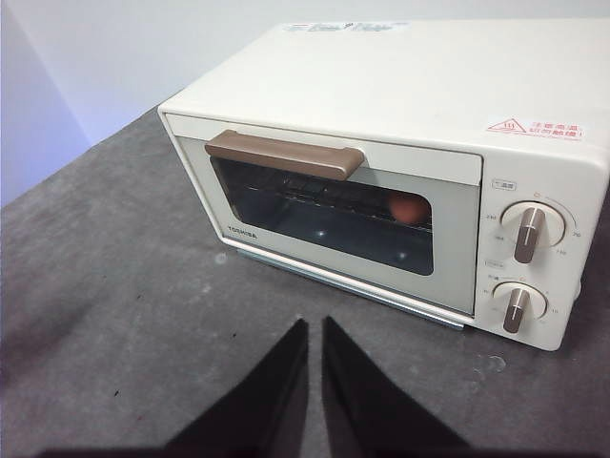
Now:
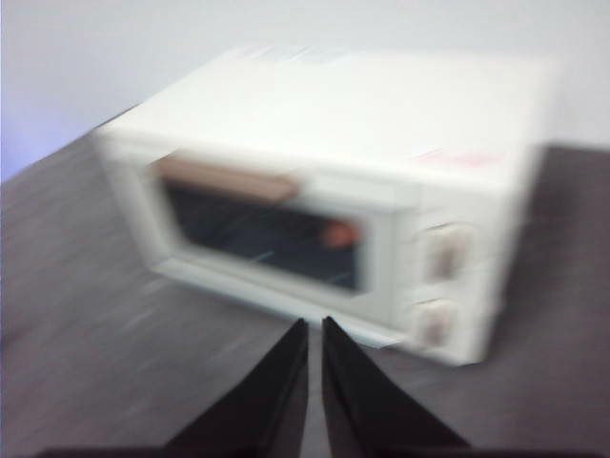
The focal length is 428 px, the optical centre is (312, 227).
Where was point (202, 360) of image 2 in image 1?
[263, 335]
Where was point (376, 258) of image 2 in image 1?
[445, 236]
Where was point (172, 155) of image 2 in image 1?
[232, 129]
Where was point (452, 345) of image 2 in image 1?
[529, 331]
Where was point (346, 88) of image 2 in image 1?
[413, 52]
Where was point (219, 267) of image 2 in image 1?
[279, 244]
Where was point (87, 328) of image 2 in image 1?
[155, 300]
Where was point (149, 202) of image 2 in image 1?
[210, 179]
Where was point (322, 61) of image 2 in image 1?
[386, 25]
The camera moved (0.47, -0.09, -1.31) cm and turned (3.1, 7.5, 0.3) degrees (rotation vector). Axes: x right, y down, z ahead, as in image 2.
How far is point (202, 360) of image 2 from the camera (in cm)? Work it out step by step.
Match in image 1: (263, 335)
Lens distortion: small
Corrected for the turn = (263, 335) rotated by (-3.1, -7.5, -0.3) degrees = (204, 363)
Parallax in y = 363 - 360 = 3 px, too small to triangulate
Depth by eye: about 43.4 cm
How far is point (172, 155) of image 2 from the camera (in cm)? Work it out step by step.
Match in image 1: (232, 129)
Lens distortion: small
Corrected for the turn = (232, 129) rotated by (-3.1, -7.5, -0.3) degrees = (173, 151)
Parallax in y = 151 - 155 = -4 px, too small to triangulate
Depth by eye: about 37.7 cm
